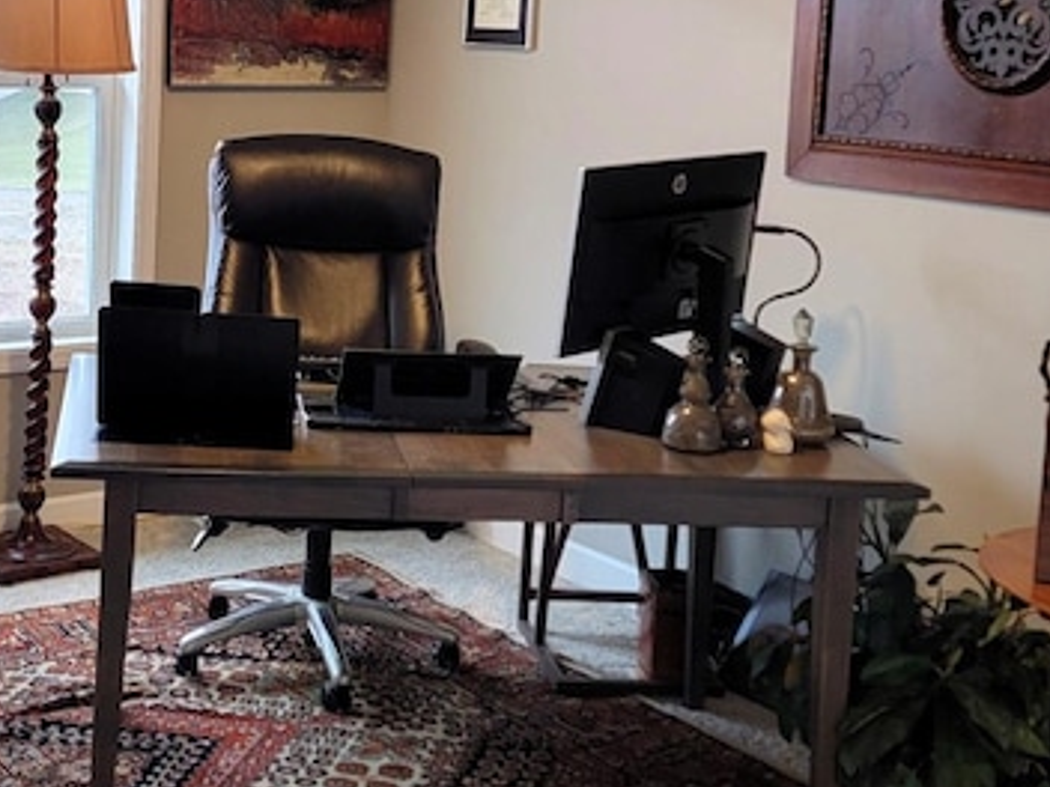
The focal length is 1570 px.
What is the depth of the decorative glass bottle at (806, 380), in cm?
303.7
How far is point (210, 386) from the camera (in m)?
2.76
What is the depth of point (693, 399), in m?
2.93
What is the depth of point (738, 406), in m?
3.00
